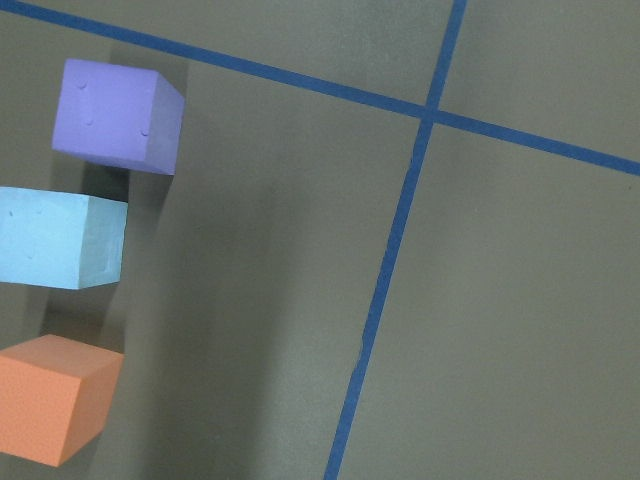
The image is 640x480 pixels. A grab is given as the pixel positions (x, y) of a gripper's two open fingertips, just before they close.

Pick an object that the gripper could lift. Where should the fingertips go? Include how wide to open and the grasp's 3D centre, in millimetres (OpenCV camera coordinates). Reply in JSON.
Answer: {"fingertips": [[123, 184], [127, 59]], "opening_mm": 88, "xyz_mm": [-137, -82, 325]}

